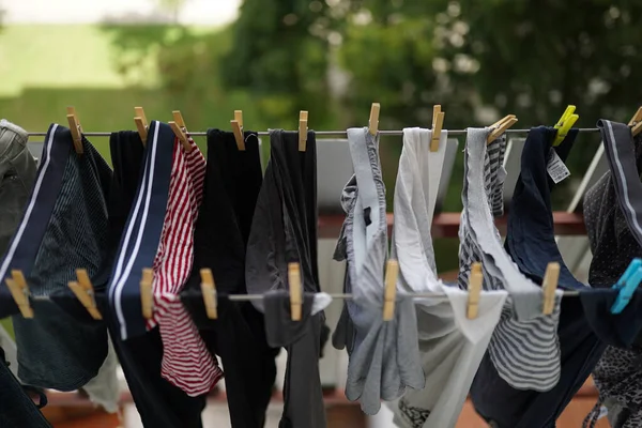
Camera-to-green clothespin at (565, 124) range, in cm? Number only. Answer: 98.8
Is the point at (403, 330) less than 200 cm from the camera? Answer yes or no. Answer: Yes.
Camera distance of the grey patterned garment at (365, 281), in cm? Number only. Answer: 90.5
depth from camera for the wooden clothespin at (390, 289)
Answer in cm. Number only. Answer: 87.6
